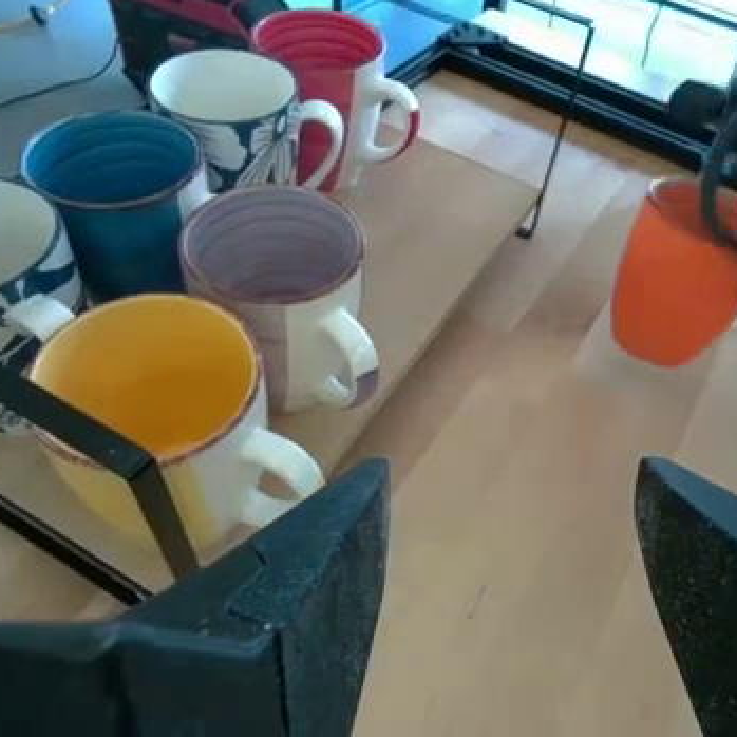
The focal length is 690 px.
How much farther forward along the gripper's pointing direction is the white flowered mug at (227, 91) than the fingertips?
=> ~0.34 metres
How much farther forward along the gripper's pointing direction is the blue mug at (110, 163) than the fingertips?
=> ~0.29 metres
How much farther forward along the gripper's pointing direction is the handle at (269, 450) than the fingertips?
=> ~0.15 metres
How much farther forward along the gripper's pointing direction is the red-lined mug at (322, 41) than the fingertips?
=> ~0.41 metres
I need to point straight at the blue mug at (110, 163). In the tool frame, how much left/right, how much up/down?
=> left: 0.19 metres, then up: 0.03 metres
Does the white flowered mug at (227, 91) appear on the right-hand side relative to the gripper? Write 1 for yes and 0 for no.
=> 0
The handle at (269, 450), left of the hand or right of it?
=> left
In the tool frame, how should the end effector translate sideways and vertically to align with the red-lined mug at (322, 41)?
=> left: 0.10 metres, then up: 0.10 metres
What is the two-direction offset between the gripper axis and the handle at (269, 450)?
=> left: 0.08 metres, then down: 0.07 metres
